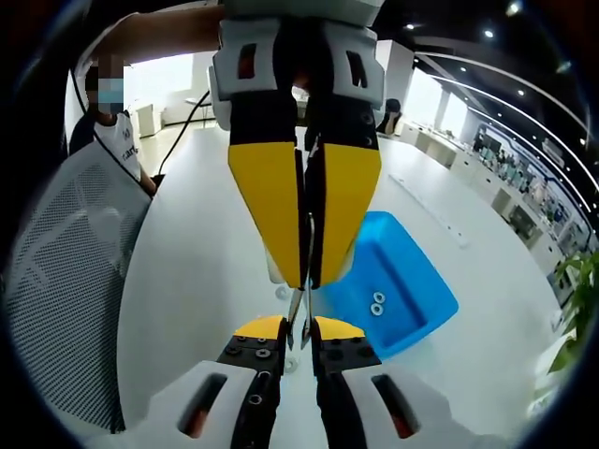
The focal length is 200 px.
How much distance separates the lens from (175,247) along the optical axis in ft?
0.731

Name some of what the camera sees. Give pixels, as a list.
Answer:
- tweezers (308, 292)

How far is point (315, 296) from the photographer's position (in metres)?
0.207

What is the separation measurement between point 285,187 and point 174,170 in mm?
446

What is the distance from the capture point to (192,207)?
0.947 feet

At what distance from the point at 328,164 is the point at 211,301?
0.609ft

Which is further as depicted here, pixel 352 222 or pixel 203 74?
pixel 203 74

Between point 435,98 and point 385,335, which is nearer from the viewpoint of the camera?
point 385,335

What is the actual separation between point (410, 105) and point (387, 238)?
4.774 metres

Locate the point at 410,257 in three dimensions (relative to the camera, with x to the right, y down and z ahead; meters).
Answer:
(0.138, 0.037, 0.223)

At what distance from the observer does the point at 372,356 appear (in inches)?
2.50

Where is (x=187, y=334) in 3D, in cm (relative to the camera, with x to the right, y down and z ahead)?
(-11.0, 10.2, 14.8)

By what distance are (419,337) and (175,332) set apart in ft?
0.735

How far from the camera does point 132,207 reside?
0.783 feet

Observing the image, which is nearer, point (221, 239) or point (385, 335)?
point (385, 335)

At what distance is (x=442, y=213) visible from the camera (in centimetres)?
40.5

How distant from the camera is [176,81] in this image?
2.608 m

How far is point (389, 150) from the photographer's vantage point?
75.3 cm
